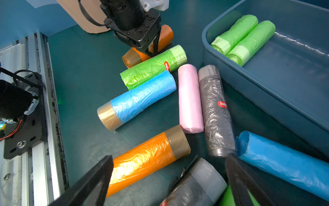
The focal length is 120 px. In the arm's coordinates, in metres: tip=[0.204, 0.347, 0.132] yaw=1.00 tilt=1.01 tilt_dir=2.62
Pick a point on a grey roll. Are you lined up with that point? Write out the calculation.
Grey roll: pixel (195, 184)
Spot straight below the gripper: (171, 170)
Offset right in the image ≈ 0.031 m
Offset up in the image ≈ -0.016 m
Image right, in the arm's axes = (cos(yaw), sin(yaw)) = (cos(1.00), sin(1.00)) = (0.540, 0.841)
Image up, in the arm's axes = (-sin(yaw), cos(yaw)) = (-0.841, 0.540)
Move = offset right * image right + offset up * image up = 0.031 * (0.540, 0.841) + (-0.016) * (-0.841, 0.540) = (0.030, 0.017) m
Target = tip + move = (0.204, 0.347) + (0.030, 0.017) = (0.234, 0.364) m
Distance to move = sqrt(0.030^2 + 0.017^2) = 0.034 m
Lined up (within 0.02 m)? 0.034 >= 0.02, so no
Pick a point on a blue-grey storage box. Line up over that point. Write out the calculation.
Blue-grey storage box: pixel (267, 99)
Spot straight below the gripper: (171, 170)
Offset right in the image ≈ 0.160 m
Offset up in the image ≈ 0.093 m
Image right, in the arm's axes = (cos(yaw), sin(yaw)) = (cos(1.00), sin(1.00)) = (0.540, 0.841)
Image up, in the arm's axes = (-sin(yaw), cos(yaw)) = (-0.841, 0.540)
Move = offset right * image right + offset up * image up = 0.160 * (0.540, 0.841) + 0.093 * (-0.841, 0.540) = (0.008, 0.185) m
Target = tip + move = (0.204, 0.347) + (0.008, 0.185) = (0.212, 0.532) m
Distance to move = sqrt(0.008^2 + 0.185^2) = 0.185 m
Already lined up (within 0.02 m)? 0.185 >= 0.02, so no
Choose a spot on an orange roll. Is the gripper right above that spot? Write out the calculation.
Orange roll: pixel (165, 35)
Spot straight below the gripper: (171, 170)
Offset right in the image ≈ -0.009 m
Offset up in the image ≈ 0.276 m
Image right, in the arm's axes = (cos(yaw), sin(yaw)) = (cos(1.00), sin(1.00)) = (0.540, 0.841)
Image up, in the arm's axes = (-sin(yaw), cos(yaw)) = (-0.841, 0.540)
Move = offset right * image right + offset up * image up = -0.009 * (0.540, 0.841) + 0.276 * (-0.841, 0.540) = (-0.237, 0.141) m
Target = tip + move = (0.204, 0.347) + (-0.237, 0.141) = (-0.033, 0.488) m
Distance to move = sqrt((-0.237)^2 + 0.141^2) = 0.276 m
Lined up (within 0.02 m)? 0.276 >= 0.02, so no
